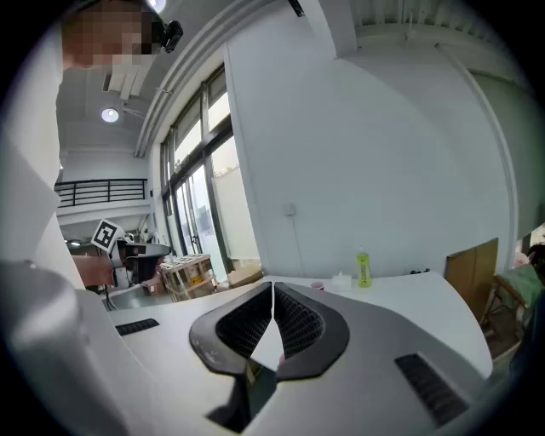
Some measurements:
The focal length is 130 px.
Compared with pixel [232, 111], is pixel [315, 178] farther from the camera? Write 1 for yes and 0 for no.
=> 0
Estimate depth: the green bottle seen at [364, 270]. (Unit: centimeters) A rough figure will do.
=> 52 cm
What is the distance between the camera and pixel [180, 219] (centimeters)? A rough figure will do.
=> 247 cm
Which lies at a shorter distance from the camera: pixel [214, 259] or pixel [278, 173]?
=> pixel [278, 173]
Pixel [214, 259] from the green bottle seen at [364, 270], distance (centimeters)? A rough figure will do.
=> 207 cm
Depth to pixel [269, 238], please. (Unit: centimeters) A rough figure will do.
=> 103 cm
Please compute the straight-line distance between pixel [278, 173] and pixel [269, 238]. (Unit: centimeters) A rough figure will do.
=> 52 cm
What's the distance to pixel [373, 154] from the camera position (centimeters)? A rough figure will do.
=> 62 cm
